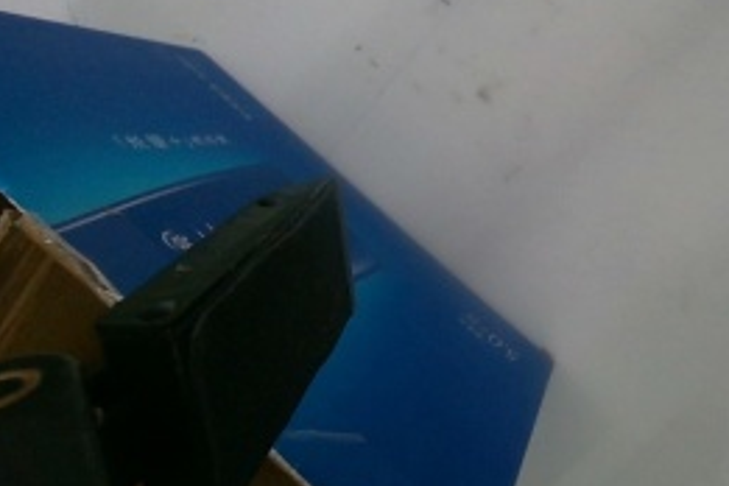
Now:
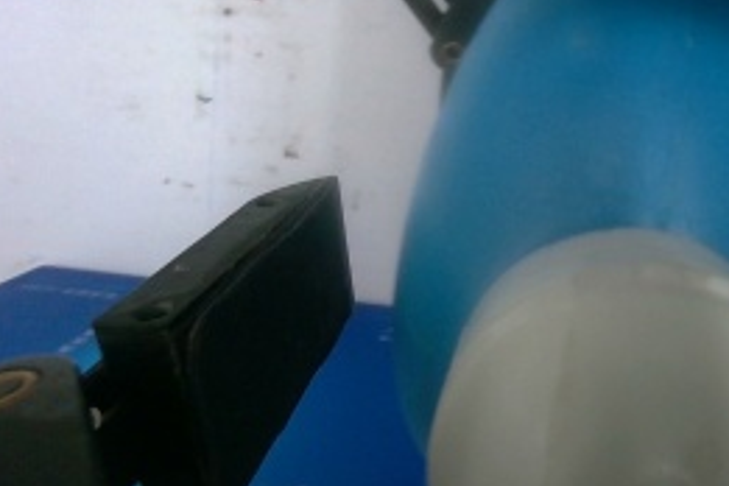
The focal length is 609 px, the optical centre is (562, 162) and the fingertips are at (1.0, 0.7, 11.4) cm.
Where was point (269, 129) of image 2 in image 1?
[480, 62]
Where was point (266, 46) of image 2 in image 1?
out of view
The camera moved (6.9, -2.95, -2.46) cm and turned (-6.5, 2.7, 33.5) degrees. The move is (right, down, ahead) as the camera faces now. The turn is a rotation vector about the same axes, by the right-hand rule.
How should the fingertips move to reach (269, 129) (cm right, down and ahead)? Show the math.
In image 1: (480, 62)
Lens distortion: small
With the camera's turn undone = (480, 62) rotated by (6.5, -2.7, -33.5) degrees = (387, 65)
Disparity in x = 387 - 269 = 118 px
Pixels from centre = 387 - 562 = -175 px
Depth = (focal length × move right - pixels from centre × move ahead) / disparity = (609 × 6.9 - (-175) × (-2.46)) / 118 = (4202.1 - 430.5) / 118 = 3771.6 / 118 = 32.0 cm
Right of the camera = (x - centre x) × depth / focal length = (269 - 562) × 32.0 / 609 = -15.4 cm
Down from the camera = (y - centre y) × depth / focal length = (129 - 162) × 32.0 / 609 = -1.7 cm
Offset = (right, down, depth) - fingertips = (-15.4, -1.7, 32.0) - (1.0, 0.7, 11.4) = (-16.4, -2.4, 20.6) cm
Between the fingers? no
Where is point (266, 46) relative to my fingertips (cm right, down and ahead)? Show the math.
In image 1: out of view, so can't triangulate
Depth ≈ 30.5 cm
Right of the camera = (x - centre x) × depth / focal length = (266 - 562) × 30.5 / 609 = -14.8 cm
Down from the camera = (y - centre y) × depth / focal length = (46 - 162) × 30.5 / 609 = -5.8 cm
Offset = (right, down, depth) - fingertips = (-14.8, -5.8, 30.5) - (1.0, 0.7, 11.4) = (-15.8, -6.5, 19.1) cm
Between the fingers? no
